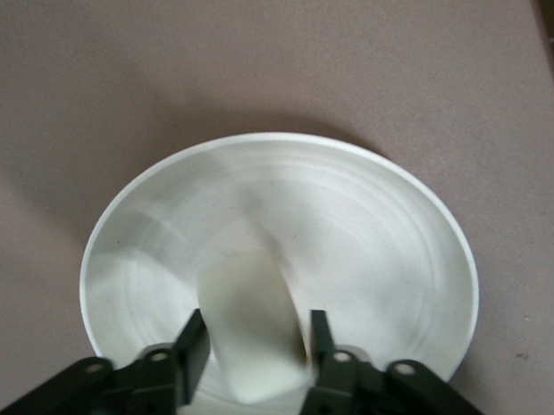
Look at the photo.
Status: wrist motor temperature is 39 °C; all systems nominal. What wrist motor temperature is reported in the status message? The reported wrist motor temperature is 39 °C.
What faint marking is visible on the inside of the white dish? Faint concentric rings
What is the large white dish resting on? A brownish-grey surface
Which is nearer in depth, the plate near <349, 215> or the point near <250, 327>? Reply in plain English. The nearer one is the point near <250, 327>.
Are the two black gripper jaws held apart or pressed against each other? Held apart
